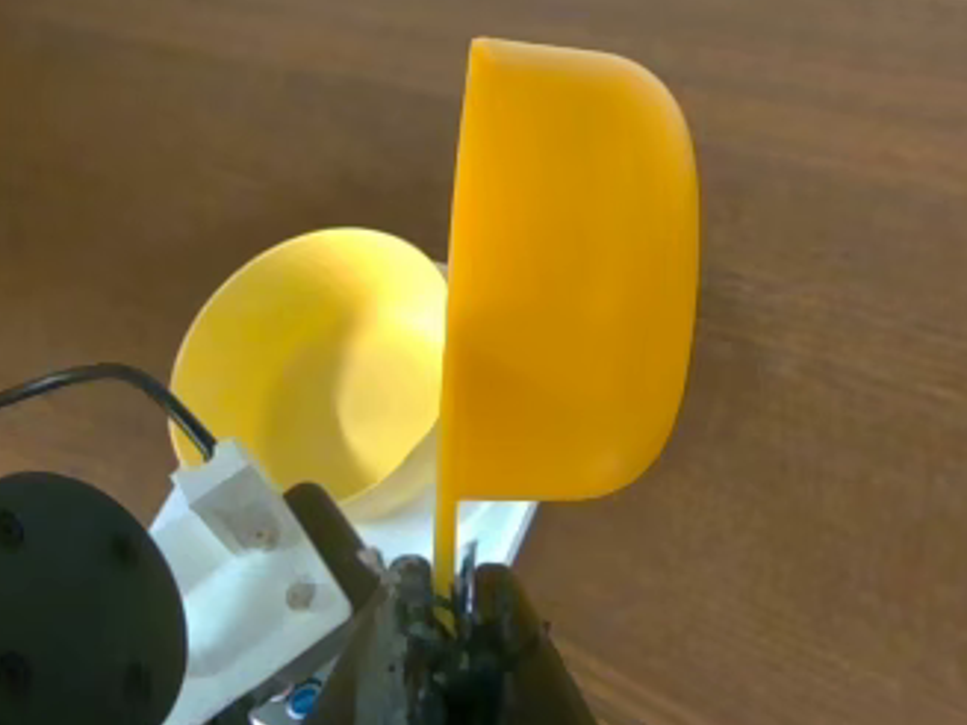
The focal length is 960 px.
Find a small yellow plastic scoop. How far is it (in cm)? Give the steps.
Position in the image: (573, 260)
Opposite edges: (448, 314), (690, 326)
Size in pixels = sqrt((690 - 448)**2 + (326 - 314)**2) = 242 px
Actual size ~ 2.7 cm
Depth = focal length * actual size / size in pixels = 960 * 2.7 / 242 = 10.7 cm
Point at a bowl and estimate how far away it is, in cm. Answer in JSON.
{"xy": [311, 358], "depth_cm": 41.5}
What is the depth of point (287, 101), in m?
0.572
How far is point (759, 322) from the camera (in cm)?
40.8
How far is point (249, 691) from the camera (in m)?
0.274
